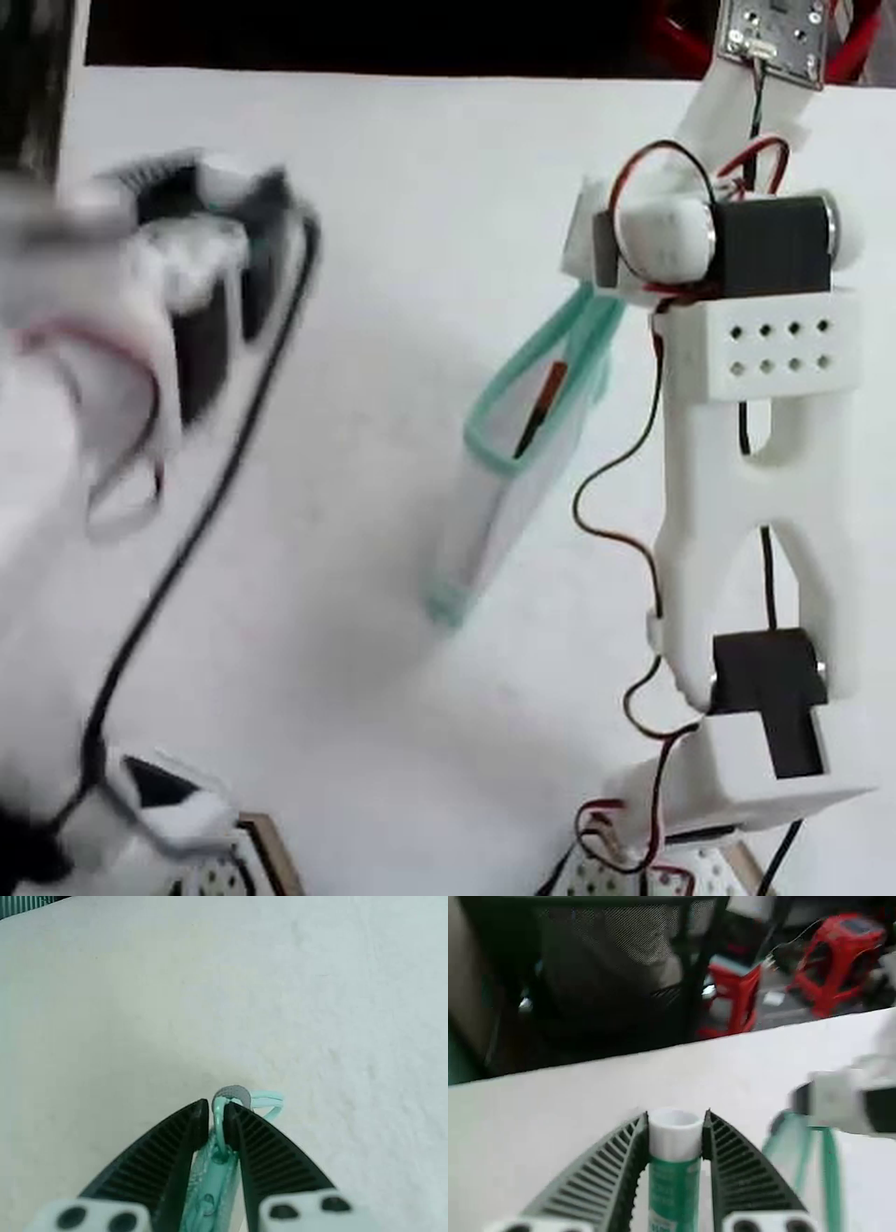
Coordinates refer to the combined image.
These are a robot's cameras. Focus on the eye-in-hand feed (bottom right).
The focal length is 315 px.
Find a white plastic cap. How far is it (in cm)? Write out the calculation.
Pixel: (676, 1143)
Endpoints: (648, 1134), (701, 1134)
Size in pixels = 701 − 648 = 53 px
True size ≈ 2.0 cm
Depth = focal length × true size / size in pixels = 315 × 2.0 / 53 = 11.9 cm
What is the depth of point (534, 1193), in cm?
41.6
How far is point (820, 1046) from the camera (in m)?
0.597
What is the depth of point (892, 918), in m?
1.918
